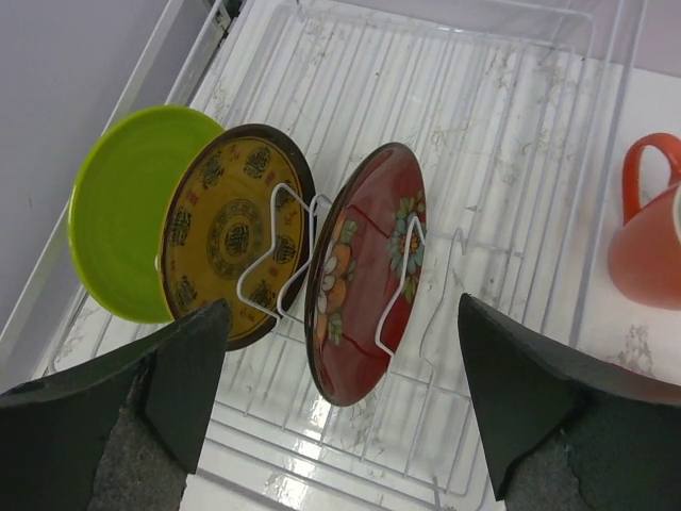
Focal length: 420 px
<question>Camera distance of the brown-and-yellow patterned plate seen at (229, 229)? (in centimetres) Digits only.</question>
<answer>27.3</answer>
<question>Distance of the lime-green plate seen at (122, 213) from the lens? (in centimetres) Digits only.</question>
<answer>25.9</answer>
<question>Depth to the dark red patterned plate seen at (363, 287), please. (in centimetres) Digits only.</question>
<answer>24.6</answer>
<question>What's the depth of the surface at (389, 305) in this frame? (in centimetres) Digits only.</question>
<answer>26.5</answer>
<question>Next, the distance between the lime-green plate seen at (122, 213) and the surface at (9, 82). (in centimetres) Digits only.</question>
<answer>15.3</answer>
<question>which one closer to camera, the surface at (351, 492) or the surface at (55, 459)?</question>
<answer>surface at (55, 459)</answer>
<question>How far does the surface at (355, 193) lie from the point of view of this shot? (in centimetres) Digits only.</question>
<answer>20.6</answer>
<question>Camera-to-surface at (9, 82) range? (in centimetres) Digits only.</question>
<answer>30.1</answer>
